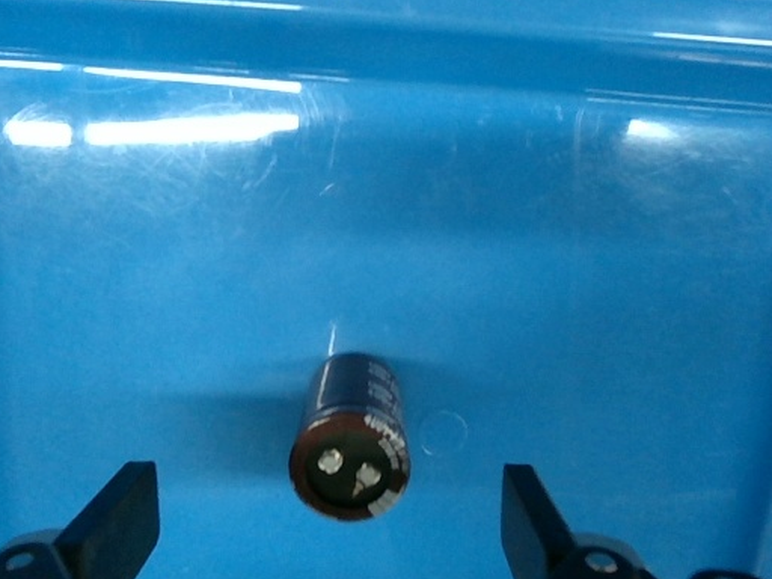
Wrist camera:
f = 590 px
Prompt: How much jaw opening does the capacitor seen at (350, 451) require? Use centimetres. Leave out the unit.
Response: 2.6

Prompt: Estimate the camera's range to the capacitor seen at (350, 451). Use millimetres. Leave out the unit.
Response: 143

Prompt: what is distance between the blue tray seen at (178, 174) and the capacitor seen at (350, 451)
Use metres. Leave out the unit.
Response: 0.096

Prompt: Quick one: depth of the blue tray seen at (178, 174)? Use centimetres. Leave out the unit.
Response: 17.5

